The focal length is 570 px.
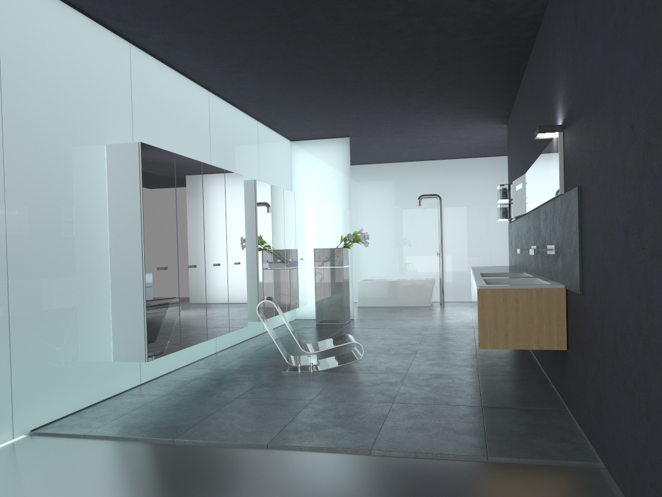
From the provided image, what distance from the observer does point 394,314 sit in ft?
41.3

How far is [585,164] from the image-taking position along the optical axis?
405 centimetres

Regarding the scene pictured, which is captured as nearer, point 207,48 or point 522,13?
point 522,13

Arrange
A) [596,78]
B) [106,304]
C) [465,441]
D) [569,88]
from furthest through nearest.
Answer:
[106,304] > [569,88] > [465,441] > [596,78]

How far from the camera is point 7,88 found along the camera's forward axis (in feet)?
15.1

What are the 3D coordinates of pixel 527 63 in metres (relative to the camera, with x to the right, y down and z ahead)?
(2.55, -2.55, 7.41)

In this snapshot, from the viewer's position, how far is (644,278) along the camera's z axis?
2.76 m

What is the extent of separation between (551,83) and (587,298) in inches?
97.2

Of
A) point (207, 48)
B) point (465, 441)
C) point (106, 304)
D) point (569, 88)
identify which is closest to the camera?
point (465, 441)

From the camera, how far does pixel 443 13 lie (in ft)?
19.0

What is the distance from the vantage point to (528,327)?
16.3 ft

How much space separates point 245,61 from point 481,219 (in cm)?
945

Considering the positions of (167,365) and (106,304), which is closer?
(106,304)

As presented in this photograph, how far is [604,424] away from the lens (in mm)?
3664

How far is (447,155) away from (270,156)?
562cm

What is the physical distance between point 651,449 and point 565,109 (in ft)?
9.92

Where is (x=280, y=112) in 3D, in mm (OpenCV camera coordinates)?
(-847, -2500, 9686)

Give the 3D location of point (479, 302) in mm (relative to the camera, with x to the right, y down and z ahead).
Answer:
(1310, 366, 5062)

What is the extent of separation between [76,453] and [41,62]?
3286 mm

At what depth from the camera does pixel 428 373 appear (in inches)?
259

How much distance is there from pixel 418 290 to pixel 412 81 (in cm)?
701

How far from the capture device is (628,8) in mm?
2939

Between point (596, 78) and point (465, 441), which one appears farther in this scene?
point (465, 441)
